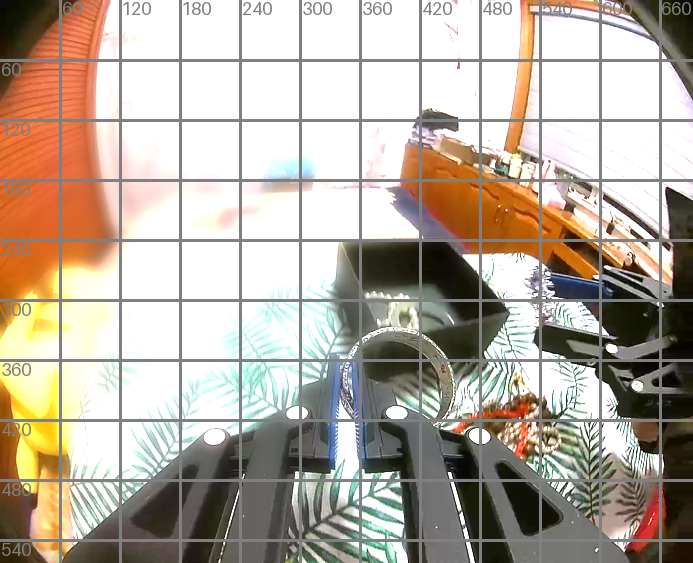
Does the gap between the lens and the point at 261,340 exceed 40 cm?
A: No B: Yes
A

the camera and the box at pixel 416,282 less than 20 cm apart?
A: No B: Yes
A

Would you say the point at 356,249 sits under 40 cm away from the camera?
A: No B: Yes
B

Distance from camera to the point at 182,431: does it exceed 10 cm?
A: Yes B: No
A

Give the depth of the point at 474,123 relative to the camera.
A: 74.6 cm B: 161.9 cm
B

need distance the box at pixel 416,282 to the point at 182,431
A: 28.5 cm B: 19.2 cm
A

